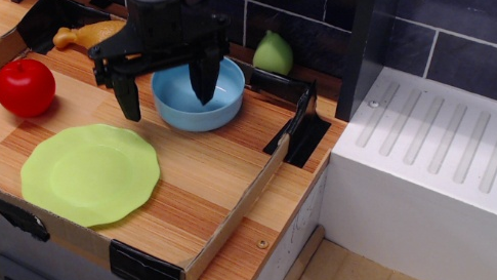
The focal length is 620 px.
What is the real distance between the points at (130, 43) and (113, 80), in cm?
2.8
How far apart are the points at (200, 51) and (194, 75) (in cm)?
3.6
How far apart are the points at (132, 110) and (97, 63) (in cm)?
4.9
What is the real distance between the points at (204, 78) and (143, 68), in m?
0.05
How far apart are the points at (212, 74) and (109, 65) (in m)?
0.08
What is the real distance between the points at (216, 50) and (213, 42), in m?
0.007
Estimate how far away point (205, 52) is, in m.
0.45
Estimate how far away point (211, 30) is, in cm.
44.1
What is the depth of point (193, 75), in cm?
49.1
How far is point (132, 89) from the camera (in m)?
0.45
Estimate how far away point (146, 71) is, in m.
0.45
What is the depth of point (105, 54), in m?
0.43
